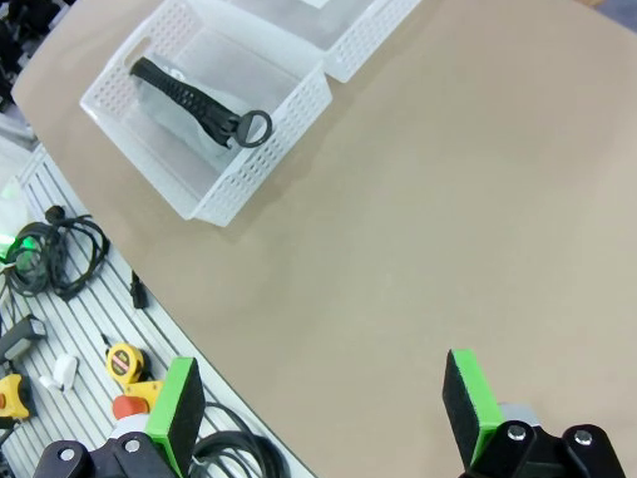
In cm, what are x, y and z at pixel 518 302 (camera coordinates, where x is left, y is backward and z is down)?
(-18.2, -38.7, 5.9)

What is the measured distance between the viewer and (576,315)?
366mm

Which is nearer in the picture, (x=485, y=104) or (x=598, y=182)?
(x=598, y=182)

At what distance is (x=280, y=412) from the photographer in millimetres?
432

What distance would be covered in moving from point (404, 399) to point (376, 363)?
0.04 m

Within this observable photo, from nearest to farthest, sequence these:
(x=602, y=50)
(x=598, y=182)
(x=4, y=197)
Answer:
(x=598, y=182), (x=602, y=50), (x=4, y=197)

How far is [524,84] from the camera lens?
43.5 cm

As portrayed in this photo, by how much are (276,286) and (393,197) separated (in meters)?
0.15

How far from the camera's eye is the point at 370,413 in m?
0.41

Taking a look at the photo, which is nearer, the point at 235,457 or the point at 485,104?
the point at 485,104

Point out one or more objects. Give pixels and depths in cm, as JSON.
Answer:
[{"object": "bare table", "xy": [518, 176], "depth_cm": 41.6}]

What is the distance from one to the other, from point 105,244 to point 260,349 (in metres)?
0.43

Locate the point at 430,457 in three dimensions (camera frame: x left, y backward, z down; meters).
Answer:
(-0.102, -0.376, 0.199)

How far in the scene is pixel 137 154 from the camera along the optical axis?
0.51 metres

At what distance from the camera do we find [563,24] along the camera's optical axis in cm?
43.6

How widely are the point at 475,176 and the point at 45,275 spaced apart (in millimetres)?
746

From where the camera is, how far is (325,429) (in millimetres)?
414

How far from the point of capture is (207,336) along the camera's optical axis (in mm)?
480
